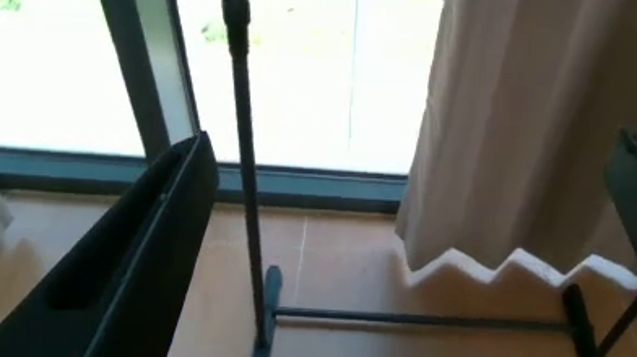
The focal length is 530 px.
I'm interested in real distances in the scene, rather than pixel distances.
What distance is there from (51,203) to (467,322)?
1167 mm

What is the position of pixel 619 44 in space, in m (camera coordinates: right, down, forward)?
(0.548, -0.245, 0.913)

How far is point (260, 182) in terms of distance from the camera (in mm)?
1528

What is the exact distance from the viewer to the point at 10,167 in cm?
154.6

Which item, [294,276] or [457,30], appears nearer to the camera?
[457,30]

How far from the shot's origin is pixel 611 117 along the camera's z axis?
1.017 metres

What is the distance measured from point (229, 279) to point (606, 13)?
1039 mm

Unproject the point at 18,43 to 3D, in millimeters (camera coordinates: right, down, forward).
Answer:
(-702, -322, 1330)

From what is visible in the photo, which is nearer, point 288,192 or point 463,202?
point 463,202

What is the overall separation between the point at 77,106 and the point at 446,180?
0.973 m

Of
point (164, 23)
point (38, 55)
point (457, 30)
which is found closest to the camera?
point (457, 30)

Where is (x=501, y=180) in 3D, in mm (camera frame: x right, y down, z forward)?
(407, 4, 1155)

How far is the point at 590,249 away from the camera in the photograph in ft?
4.177

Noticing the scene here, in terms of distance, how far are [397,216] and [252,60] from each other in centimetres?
53.9

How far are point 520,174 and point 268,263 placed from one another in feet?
2.230

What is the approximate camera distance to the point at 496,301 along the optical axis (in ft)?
4.412

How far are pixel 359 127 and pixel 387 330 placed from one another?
528mm

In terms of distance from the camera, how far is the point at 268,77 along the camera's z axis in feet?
4.417

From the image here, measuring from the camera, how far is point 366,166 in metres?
1.534

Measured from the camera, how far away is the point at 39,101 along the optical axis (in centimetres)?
145.8

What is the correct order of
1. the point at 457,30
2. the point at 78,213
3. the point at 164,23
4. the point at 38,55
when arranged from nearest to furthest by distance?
the point at 457,30 → the point at 164,23 → the point at 38,55 → the point at 78,213

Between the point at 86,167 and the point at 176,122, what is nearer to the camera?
the point at 176,122

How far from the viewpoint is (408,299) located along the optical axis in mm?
1348
